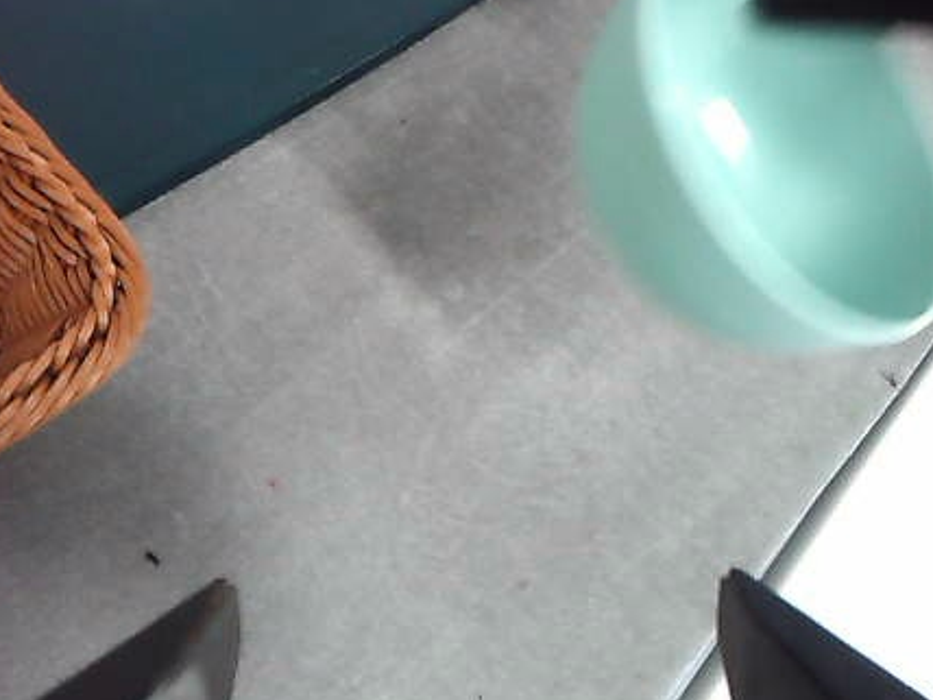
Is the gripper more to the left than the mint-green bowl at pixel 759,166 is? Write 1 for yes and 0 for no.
1
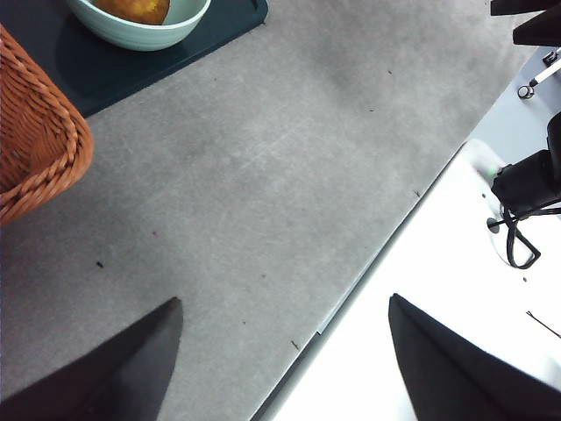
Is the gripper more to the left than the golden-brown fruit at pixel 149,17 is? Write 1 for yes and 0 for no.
0
